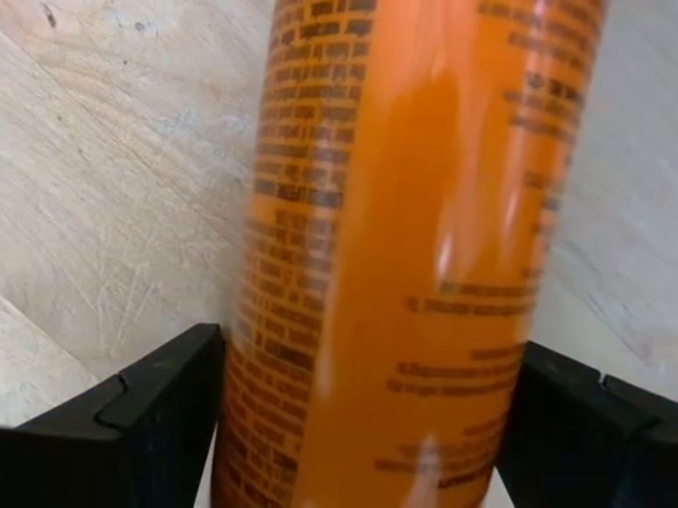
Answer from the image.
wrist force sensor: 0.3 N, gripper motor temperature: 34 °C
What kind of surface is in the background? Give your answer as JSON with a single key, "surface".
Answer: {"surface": "light, scuffed wood"}
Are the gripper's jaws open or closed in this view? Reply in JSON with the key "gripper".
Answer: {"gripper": "open"}
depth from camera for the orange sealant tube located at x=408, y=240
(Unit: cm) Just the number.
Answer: 6.3
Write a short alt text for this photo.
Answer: A shiny orange cylinder covered in small dark print, seen up close between two black gripper jaws.
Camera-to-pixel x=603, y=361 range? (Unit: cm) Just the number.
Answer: 10.6
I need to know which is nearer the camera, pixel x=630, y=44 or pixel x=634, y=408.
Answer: pixel x=634, y=408
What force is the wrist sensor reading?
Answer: 0.3 N
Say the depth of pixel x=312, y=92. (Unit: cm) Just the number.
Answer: 6.5
